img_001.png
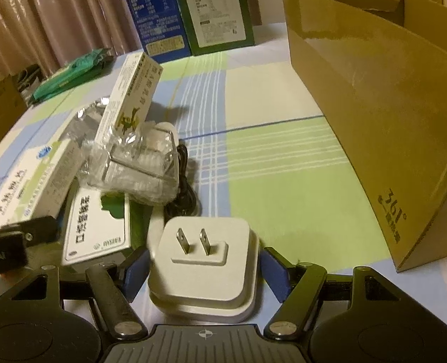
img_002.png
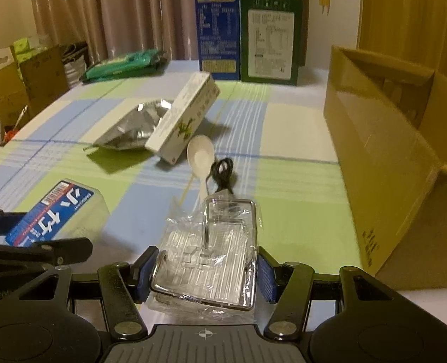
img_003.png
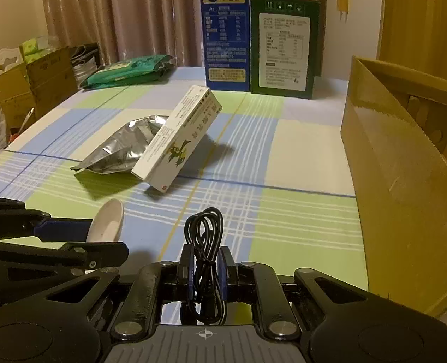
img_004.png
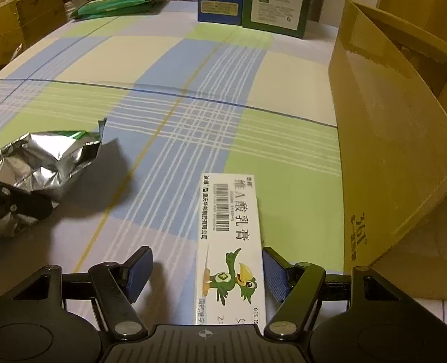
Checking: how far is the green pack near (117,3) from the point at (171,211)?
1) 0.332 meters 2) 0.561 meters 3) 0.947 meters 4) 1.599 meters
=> 2) 0.561 meters
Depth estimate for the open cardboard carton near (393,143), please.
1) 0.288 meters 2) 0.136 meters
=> 2) 0.136 meters
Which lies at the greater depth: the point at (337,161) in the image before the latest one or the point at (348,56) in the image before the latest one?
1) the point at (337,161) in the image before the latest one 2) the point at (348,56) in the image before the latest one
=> 2) the point at (348,56) in the image before the latest one
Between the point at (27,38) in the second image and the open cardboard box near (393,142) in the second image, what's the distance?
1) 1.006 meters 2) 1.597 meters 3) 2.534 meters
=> 2) 1.597 meters
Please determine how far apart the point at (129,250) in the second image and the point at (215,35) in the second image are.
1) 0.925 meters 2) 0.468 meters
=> 2) 0.468 meters
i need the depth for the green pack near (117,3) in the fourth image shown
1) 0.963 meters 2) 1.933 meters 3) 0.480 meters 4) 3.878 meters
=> 3) 0.480 meters
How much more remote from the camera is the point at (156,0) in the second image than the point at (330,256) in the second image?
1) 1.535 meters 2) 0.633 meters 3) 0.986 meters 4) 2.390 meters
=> 3) 0.986 meters
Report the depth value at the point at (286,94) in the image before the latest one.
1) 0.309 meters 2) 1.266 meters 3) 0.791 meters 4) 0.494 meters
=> 4) 0.494 meters
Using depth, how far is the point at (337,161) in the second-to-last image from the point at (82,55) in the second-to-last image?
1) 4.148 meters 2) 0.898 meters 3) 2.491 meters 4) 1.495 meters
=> 4) 1.495 meters
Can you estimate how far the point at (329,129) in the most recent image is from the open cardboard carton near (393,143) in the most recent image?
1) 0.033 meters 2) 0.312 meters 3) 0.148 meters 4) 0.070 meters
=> 3) 0.148 meters
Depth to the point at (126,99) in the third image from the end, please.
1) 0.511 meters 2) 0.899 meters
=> 1) 0.511 meters
